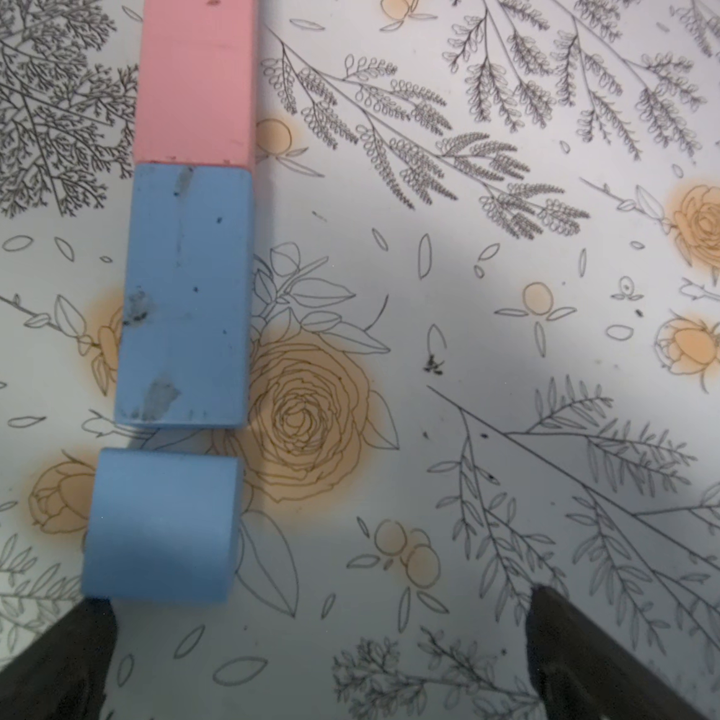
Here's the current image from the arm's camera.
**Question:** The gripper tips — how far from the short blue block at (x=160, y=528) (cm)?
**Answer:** 4.0 cm

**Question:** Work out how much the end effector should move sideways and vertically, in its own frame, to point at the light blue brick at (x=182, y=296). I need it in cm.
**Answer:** Left 3.4 cm, up 5.8 cm

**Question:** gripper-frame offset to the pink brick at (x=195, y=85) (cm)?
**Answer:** Left 3.4 cm, up 10.3 cm, forward 7.0 cm

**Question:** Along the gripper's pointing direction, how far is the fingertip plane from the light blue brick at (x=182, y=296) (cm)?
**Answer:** 3.6 cm

